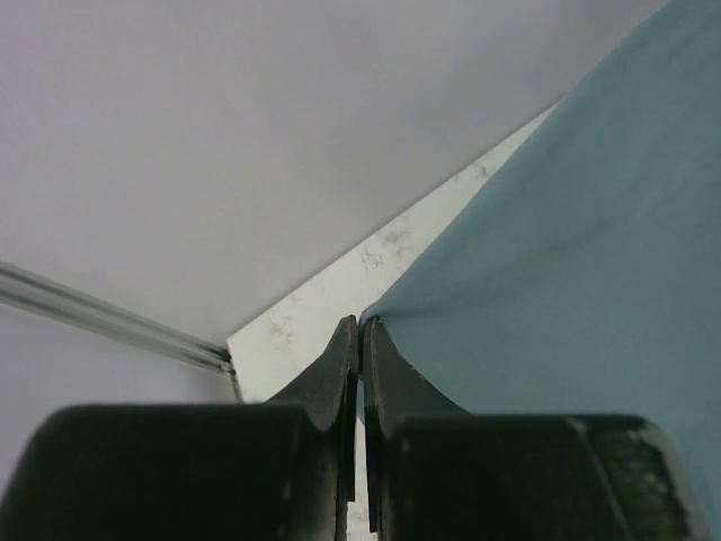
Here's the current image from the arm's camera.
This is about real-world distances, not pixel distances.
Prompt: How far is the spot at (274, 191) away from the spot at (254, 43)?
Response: Around 7.0 in.

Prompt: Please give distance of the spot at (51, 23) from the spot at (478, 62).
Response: Around 16.9 in.

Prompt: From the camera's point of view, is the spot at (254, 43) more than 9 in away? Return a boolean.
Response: True

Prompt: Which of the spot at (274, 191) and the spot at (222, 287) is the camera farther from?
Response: The spot at (222, 287).

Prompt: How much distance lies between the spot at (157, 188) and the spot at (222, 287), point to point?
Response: Around 7.6 in.

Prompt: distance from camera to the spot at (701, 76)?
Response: Around 10.0 in.

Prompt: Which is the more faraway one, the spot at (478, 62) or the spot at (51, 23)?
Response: The spot at (478, 62).

